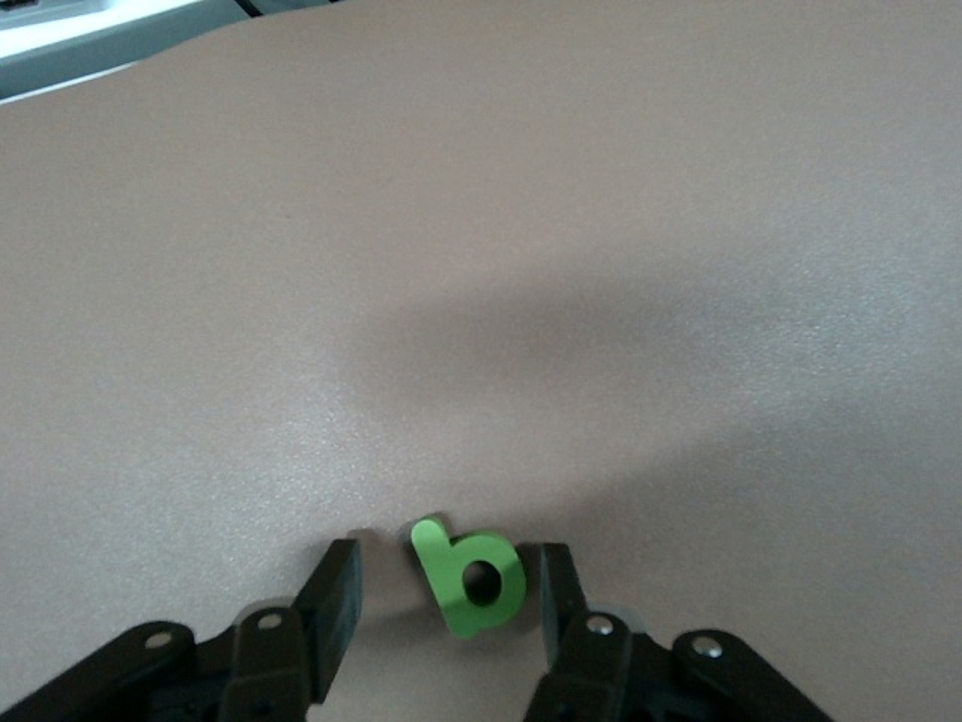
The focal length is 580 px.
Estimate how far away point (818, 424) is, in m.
0.164
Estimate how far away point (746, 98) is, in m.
0.174
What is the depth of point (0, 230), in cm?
17.1
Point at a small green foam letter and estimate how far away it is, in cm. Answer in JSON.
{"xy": [486, 549], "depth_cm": 15.5}
